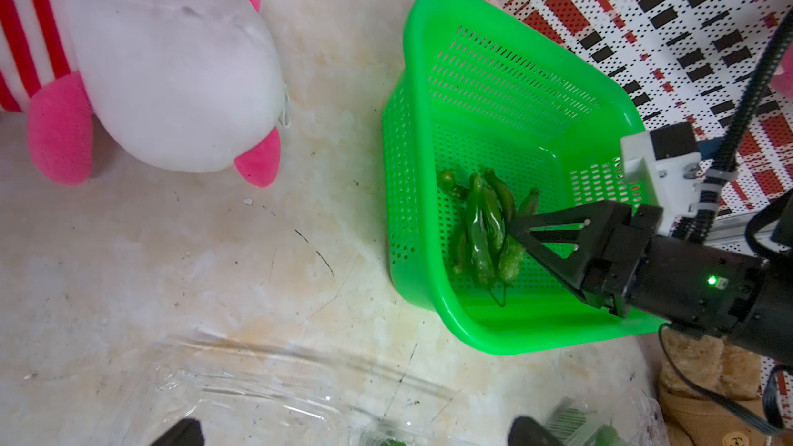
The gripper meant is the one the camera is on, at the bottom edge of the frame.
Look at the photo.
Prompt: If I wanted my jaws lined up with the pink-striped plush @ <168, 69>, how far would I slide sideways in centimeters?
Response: Left 9.3 cm

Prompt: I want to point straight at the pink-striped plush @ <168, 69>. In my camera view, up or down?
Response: Up

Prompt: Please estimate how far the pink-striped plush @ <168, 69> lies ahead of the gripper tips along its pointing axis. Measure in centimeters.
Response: 11.9 cm

